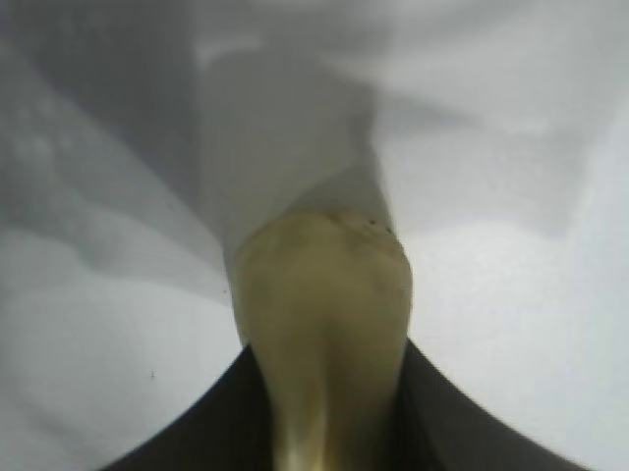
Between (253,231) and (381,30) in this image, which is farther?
(253,231)

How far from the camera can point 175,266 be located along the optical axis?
0.459 ft

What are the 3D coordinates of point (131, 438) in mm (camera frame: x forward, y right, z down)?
(185, -67, 77)

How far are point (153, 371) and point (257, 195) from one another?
0.253 feet

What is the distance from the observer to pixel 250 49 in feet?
0.350

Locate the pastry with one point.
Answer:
[324, 295]

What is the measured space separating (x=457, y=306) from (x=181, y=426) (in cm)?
8.7

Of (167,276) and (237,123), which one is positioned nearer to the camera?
(237,123)

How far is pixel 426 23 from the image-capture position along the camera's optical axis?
0.101m

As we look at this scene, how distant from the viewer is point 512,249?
12.8 cm

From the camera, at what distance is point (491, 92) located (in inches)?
4.24

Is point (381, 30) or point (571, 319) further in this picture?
point (571, 319)

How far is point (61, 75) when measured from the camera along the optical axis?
0.113 m

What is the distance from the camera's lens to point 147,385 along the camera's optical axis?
169mm

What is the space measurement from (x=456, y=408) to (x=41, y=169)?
0.110m

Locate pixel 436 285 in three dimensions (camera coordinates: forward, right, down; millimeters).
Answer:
(136, 32, 16)

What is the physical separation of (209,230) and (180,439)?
0.068 m

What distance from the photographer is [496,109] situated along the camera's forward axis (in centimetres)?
10.9
